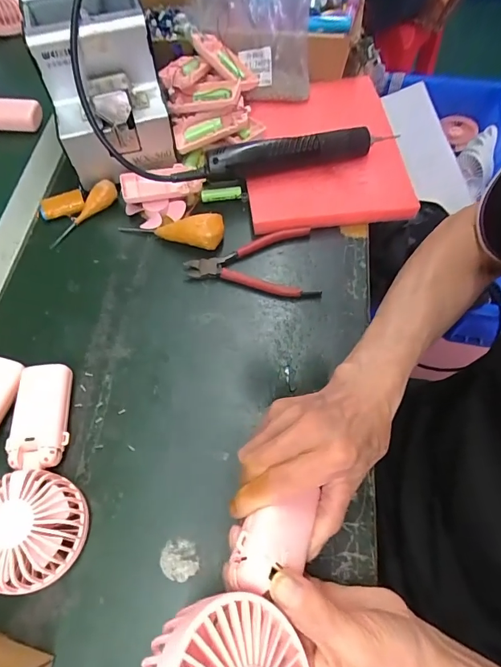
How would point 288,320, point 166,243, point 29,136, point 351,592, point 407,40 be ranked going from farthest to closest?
point 407,40, point 29,136, point 166,243, point 288,320, point 351,592

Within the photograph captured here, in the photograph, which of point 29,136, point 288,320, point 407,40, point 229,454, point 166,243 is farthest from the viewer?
point 407,40

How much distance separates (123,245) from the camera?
475mm

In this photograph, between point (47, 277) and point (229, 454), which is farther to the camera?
point (47, 277)

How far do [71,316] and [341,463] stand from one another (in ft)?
1.069

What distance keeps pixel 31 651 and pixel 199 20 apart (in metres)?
0.685

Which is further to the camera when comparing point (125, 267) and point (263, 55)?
point (263, 55)

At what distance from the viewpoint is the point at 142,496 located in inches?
13.69

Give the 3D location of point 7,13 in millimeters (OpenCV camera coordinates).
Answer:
(-379, -497, 643)

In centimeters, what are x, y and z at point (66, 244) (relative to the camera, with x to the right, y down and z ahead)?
(-21.6, -10.4, 47.2)

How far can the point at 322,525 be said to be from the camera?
0.271 meters

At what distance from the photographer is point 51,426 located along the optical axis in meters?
0.346

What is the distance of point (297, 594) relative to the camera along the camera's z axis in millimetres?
218

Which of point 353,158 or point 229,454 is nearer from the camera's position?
point 229,454

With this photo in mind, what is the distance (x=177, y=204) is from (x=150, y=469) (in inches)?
12.18

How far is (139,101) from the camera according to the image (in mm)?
458

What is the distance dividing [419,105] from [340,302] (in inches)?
23.88

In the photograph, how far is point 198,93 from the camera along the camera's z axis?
19.86 inches

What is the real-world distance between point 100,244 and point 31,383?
0.610ft

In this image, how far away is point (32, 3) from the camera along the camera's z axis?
0.446m

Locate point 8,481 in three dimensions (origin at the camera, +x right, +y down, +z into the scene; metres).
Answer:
(-0.197, 0.121, 0.317)

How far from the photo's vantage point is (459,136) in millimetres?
885

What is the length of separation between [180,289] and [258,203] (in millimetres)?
136
